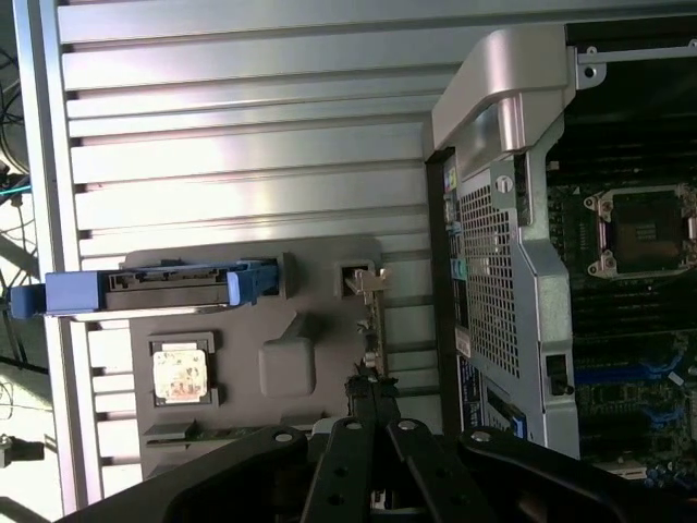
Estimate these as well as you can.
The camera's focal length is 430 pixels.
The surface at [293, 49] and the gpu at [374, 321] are 10 inches apart.
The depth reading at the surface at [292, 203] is 15 inches.
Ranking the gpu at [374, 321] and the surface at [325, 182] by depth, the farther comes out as the surface at [325, 182].
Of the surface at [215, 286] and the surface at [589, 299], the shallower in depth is the surface at [215, 286].
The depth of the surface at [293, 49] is 14 inches.
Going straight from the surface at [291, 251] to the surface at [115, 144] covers 7 inches.
